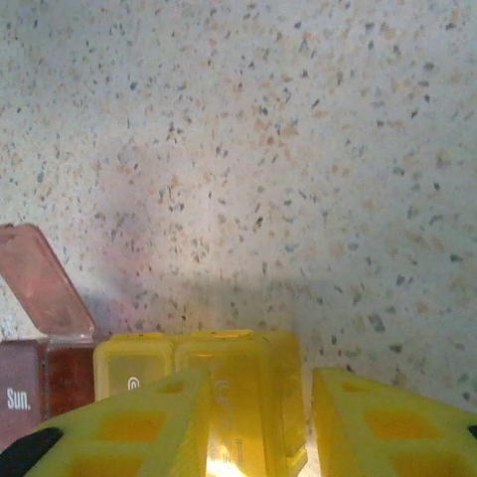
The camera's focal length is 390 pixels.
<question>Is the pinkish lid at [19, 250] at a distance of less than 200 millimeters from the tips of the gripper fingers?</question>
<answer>yep</answer>
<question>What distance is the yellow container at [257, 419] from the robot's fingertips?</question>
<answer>about 8 millimeters</answer>
